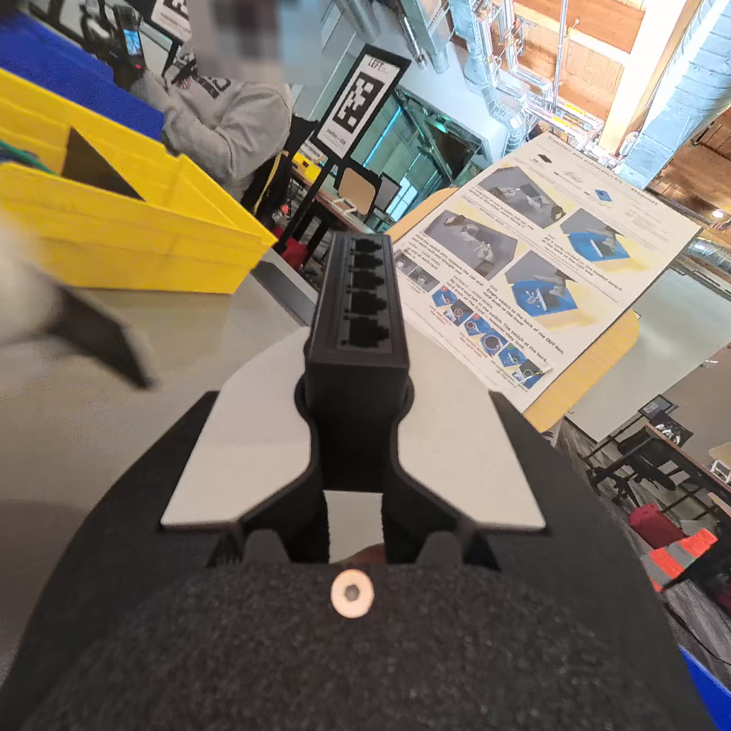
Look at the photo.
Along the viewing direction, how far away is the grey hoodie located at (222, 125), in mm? 983 mm
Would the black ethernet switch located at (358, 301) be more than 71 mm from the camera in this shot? Yes
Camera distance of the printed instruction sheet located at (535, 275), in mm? 464 mm
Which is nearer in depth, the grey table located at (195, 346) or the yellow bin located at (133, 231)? The yellow bin
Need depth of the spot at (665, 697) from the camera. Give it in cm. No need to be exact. 5 cm
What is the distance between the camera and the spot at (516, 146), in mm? 4725 mm
